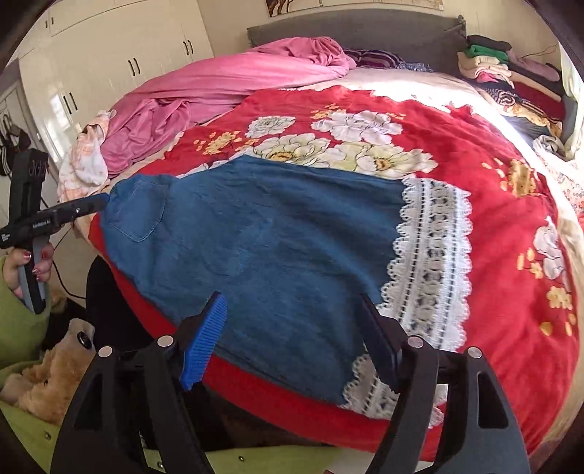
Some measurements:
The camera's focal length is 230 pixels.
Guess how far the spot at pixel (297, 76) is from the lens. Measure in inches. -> 31.2
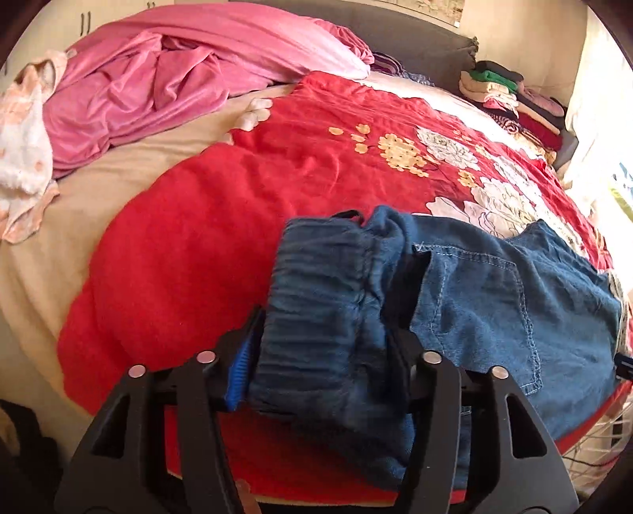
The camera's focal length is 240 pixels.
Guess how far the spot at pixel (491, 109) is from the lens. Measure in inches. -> 45.4
